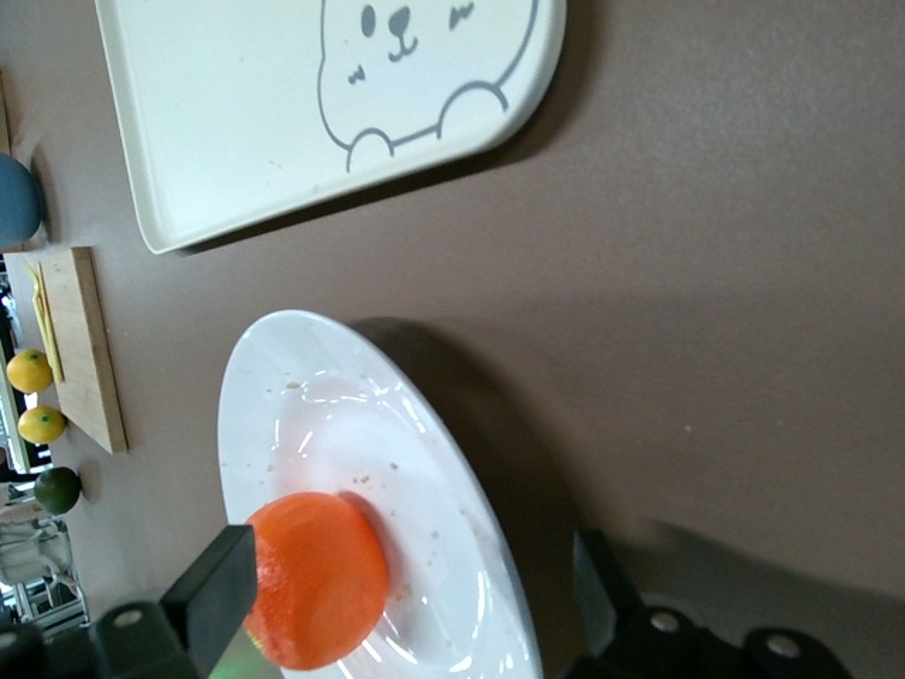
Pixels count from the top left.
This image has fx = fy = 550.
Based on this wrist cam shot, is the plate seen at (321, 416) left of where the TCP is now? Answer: Yes.
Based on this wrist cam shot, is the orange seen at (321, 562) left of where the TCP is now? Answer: Yes.
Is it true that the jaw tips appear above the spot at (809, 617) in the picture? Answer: Yes.
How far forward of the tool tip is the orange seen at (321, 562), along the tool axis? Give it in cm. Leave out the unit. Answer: 6.4
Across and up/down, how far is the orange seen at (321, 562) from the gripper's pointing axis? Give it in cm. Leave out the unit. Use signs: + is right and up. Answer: [-4.6, -4.2]
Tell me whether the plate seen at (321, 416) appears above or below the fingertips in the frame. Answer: Above.
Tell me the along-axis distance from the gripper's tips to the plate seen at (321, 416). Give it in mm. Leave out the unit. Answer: 110
